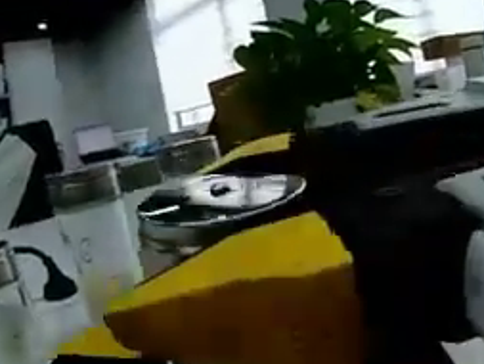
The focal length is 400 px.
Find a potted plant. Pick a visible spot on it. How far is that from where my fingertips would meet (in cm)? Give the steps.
Where the fingertips would meet: pixel (245, 296), depth: about 12.4 cm
Potted plant: pixel (333, 56), depth: about 79.7 cm
Ahead = object depth - fingertip depth = 79.7 - 12.4 = 67.3 cm
Right of the fingertips: about 16.6 cm
Down from the fingertips: about -22.3 cm
Straight-line distance = sqrt(ahead^2 + right^2 + down^2) = sqrt(67.3^2 + 16.6^2 + (-22.3)^2) = 72.8 cm
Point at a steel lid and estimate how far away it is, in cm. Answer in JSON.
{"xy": [209, 200], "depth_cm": 9.2}
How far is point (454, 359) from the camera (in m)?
0.155
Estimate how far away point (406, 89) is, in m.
1.302
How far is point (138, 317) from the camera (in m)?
0.062
